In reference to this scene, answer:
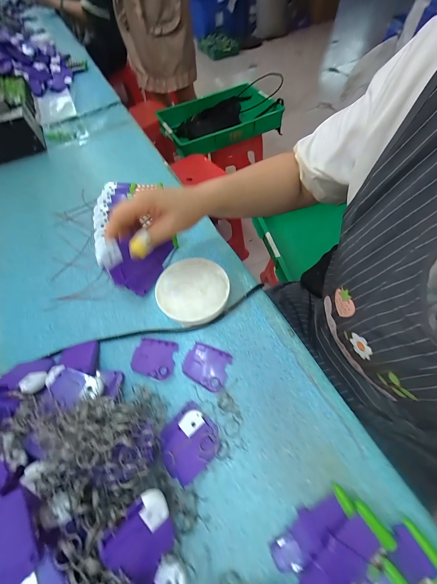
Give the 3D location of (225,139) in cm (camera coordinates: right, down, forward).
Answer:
(3.3, -70.7, 103.4)

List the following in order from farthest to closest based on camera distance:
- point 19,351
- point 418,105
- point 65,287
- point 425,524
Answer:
1. point 65,287
2. point 19,351
3. point 425,524
4. point 418,105

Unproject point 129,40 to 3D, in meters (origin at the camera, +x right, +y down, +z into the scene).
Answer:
(-0.475, -1.338, 1.187)

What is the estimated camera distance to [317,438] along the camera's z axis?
253 millimetres

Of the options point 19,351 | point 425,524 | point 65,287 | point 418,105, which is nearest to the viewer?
point 418,105

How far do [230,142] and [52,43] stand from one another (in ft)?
2.787

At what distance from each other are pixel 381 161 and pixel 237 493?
37.4 centimetres

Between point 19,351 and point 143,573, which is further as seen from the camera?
point 19,351

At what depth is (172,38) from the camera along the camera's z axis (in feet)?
3.607

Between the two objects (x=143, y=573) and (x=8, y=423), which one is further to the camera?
(x=8, y=423)

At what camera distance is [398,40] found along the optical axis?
4.338ft

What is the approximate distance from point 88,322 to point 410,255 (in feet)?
1.345

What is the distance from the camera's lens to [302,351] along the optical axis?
30.1 centimetres

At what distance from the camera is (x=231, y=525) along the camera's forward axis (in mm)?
221

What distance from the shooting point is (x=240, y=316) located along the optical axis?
12.94 inches

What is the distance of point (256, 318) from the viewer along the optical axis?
0.328 meters

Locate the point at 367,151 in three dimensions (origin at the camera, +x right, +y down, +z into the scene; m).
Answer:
(0.164, -0.154, 0.245)

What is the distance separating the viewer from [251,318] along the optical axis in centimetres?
32.8

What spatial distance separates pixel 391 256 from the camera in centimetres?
23.4

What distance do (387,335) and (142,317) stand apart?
0.307m

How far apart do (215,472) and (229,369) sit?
4.32 inches

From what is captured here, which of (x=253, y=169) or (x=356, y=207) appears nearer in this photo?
(x=356, y=207)

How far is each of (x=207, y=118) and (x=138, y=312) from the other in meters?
1.181
